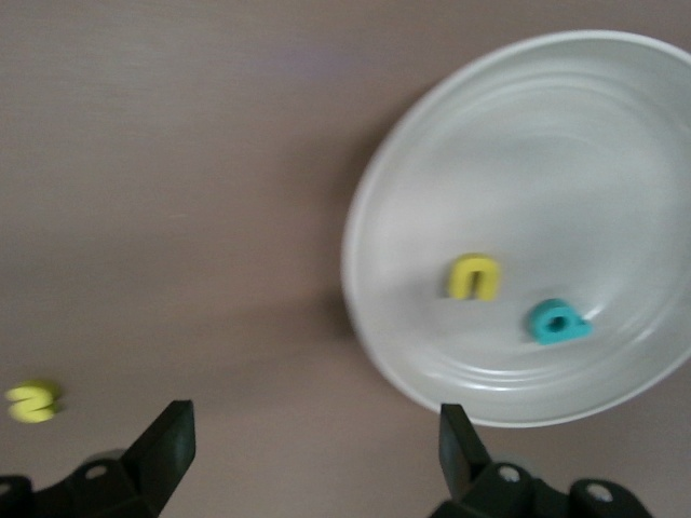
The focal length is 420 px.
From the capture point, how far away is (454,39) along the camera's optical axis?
186 mm

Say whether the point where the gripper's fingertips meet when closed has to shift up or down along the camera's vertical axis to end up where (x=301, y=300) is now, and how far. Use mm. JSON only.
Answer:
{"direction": "up", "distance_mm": 38}

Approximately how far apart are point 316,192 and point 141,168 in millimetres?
86

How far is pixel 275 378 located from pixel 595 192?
20.0 centimetres

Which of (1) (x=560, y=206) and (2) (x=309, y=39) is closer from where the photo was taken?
(2) (x=309, y=39)

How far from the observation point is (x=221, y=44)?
185 millimetres

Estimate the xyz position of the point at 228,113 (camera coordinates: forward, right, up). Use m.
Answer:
(0.195, -0.056, 0.069)

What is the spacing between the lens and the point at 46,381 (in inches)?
9.58

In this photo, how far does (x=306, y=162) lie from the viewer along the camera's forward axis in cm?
20.3

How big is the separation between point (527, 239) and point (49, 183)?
24.1 cm

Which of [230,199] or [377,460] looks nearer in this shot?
[230,199]

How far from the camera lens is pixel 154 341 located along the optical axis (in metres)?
0.236

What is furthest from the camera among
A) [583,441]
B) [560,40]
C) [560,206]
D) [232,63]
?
[583,441]

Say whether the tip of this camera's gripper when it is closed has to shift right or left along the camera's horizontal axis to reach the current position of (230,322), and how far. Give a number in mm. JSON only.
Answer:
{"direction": "left", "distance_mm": 55}

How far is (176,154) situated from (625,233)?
230 mm

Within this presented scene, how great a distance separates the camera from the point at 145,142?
19.8 cm

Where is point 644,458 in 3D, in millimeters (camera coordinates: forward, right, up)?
(277, 198, -132)

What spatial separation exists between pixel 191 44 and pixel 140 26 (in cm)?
2.2

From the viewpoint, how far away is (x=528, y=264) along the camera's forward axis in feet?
0.720

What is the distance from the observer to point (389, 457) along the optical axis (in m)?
0.271

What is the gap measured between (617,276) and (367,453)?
18.2 cm

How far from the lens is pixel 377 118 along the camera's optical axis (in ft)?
0.645

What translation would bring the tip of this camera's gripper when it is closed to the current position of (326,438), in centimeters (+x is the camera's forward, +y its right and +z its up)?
(10.1, -0.3, -5.3)

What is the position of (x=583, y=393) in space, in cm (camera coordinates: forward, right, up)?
(23.6, 13.4, -7.6)

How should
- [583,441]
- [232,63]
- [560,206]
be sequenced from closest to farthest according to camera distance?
[232,63] < [560,206] < [583,441]

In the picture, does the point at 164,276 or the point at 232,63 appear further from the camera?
the point at 164,276

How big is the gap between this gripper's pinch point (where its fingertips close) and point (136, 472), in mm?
70
